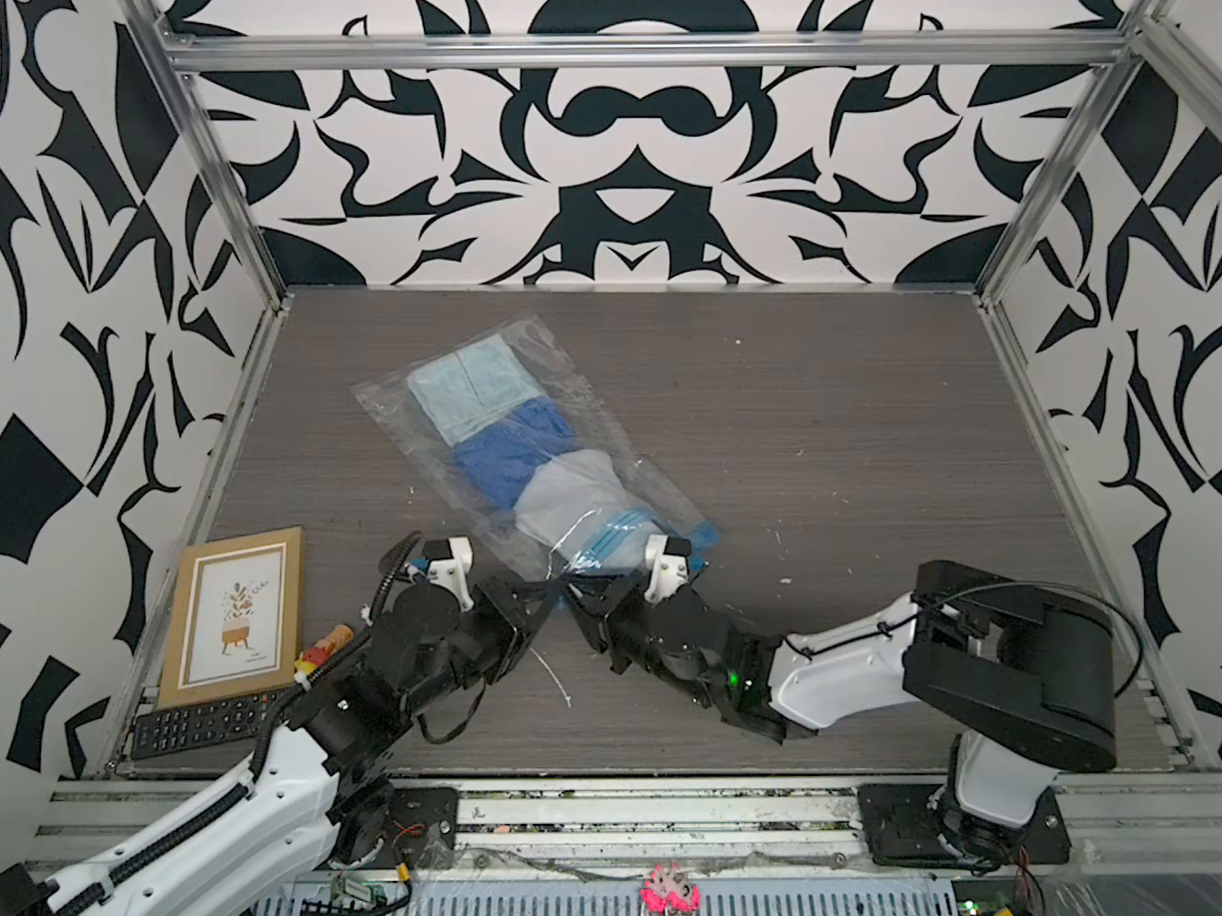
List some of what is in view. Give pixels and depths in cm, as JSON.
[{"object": "pink toy on rail", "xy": [662, 890], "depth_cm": 71.2}]
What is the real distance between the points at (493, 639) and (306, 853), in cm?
21.8
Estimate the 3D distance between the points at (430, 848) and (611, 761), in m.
0.19
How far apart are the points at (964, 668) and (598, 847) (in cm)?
45.7
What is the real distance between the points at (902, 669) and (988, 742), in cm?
6.7
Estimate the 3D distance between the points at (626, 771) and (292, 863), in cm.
33.3
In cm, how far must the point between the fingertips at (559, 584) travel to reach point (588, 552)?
4.6
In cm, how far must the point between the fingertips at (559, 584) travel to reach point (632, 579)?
10.9
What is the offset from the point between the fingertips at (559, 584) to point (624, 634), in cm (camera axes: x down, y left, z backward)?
2.5, -6.9, 8.4
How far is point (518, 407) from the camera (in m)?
1.04
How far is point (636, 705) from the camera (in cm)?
83.6
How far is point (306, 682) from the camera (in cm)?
64.0
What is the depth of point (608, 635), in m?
0.73
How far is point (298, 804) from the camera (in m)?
0.55
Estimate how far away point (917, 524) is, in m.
0.98
